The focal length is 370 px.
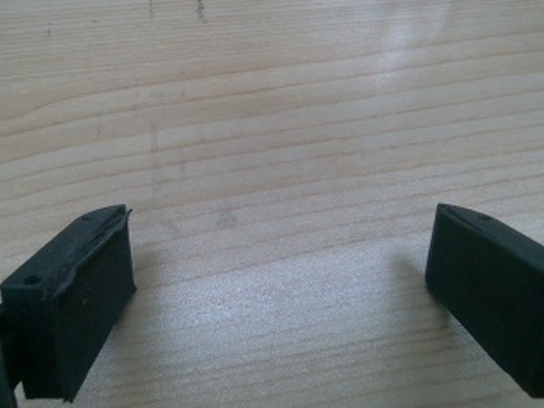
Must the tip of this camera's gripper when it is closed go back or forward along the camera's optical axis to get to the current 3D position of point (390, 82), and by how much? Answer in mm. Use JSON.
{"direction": "forward", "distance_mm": 31}

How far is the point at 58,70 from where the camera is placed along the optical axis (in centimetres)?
13.9

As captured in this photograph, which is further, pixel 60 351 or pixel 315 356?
pixel 315 356

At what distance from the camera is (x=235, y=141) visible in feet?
0.42

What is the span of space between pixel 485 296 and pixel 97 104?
0.437 ft

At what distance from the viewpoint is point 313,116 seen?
13.5 cm

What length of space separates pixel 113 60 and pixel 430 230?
0.435 feet

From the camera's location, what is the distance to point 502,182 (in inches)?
5.03

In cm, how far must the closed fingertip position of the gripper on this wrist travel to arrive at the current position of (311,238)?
1.2

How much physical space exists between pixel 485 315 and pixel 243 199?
0.07 meters

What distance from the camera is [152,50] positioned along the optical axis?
146mm

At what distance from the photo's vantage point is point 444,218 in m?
0.09

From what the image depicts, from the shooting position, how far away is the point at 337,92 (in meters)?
0.14

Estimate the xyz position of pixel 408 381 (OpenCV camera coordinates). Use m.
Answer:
(0.035, 0.046, 0.099)

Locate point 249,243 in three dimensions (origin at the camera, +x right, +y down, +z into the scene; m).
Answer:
(-0.007, 0.012, 0.112)

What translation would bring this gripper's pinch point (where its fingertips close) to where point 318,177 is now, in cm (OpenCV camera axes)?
(1.5, -1.6, 1.0)

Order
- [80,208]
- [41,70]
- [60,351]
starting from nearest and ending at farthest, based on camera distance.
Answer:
[60,351], [80,208], [41,70]

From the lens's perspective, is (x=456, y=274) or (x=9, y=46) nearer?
(x=456, y=274)

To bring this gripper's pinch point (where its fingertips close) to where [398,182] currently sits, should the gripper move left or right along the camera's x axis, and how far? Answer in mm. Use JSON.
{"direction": "right", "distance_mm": 41}

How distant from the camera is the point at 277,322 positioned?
0.10 meters

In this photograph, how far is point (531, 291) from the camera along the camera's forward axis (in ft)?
0.22

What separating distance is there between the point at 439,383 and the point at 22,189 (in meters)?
0.14

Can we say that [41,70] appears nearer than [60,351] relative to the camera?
No

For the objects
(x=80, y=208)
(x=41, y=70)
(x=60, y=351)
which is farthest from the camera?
(x=41, y=70)

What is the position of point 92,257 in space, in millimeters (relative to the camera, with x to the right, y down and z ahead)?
(-35, 10, 68)

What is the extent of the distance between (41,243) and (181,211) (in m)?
0.04
